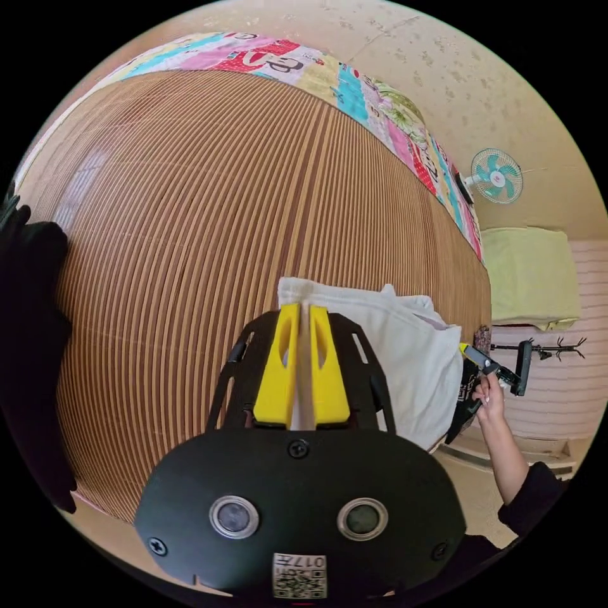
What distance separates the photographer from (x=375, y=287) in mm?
241

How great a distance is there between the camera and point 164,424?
113 mm

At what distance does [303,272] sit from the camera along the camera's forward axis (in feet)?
0.61

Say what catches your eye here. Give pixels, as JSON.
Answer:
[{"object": "white long sleeve", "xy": [412, 354]}, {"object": "fan", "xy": [497, 175]}, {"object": "bamboo mat", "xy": [209, 208]}, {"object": "pale yellow-green cloth", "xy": [529, 275]}, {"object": "patchwork sheet", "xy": [380, 107]}]

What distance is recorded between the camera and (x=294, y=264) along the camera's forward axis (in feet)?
0.60

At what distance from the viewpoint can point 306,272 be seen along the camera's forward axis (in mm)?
189

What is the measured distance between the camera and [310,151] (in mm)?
203

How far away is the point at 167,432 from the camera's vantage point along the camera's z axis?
11.3cm
